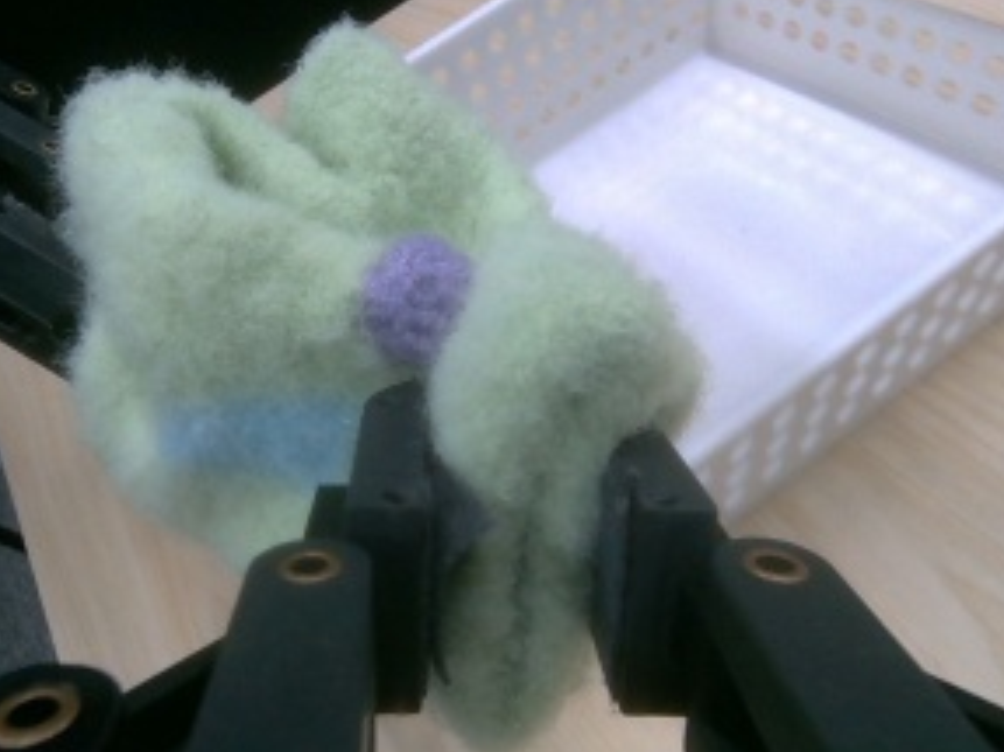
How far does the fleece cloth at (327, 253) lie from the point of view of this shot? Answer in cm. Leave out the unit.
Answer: 8.4
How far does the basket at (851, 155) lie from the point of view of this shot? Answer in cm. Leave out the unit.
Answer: 31.2
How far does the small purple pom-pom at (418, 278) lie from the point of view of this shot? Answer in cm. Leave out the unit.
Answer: 8.1
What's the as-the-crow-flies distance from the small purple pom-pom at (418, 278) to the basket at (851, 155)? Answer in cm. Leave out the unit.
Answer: 30.4
